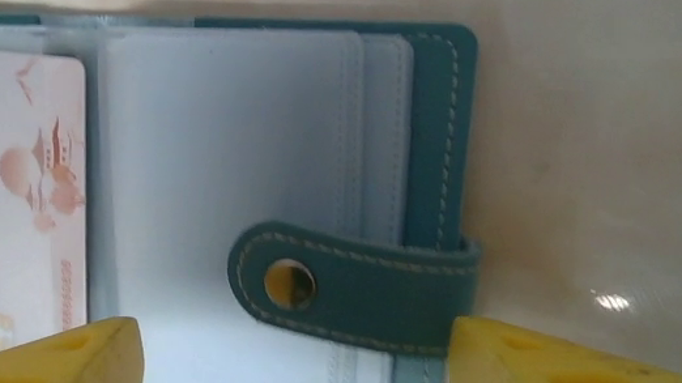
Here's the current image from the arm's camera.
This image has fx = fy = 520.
Query: Give the along-axis distance from the fingertip plane to the card holder at (x=439, y=157).
A. 17 centimeters
B. 2 centimeters
C. 8 centimeters
D. 4 centimeters
Result: B
Query: Give the horizontal offset in the image from the fingertips to the card holder at (x=439, y=157).
A. left: 3 centimeters
B. right: 3 centimeters
Result: B
Query: I'm the arm. In my wrist camera, how far is the card holder at (x=439, y=157) above or below where I'm pointing?
A. down: 3 centimeters
B. up: 3 centimeters
Result: B
